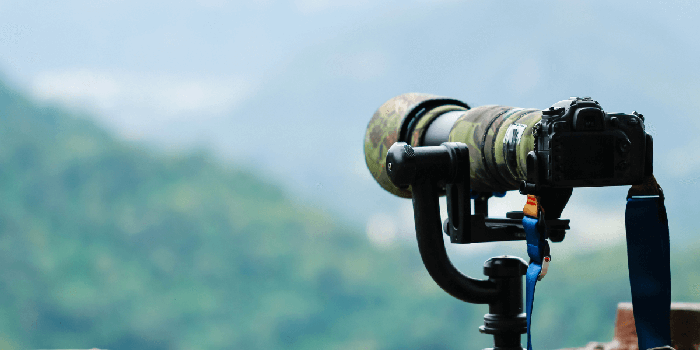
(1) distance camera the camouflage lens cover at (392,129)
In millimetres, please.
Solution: 1330 millimetres
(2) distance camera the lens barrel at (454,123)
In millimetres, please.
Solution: 1218 millimetres
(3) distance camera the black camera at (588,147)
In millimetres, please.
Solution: 997 millimetres
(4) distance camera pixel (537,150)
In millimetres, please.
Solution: 1009 millimetres
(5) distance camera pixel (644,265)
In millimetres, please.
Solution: 1060 millimetres
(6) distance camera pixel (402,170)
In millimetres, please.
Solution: 1108 millimetres
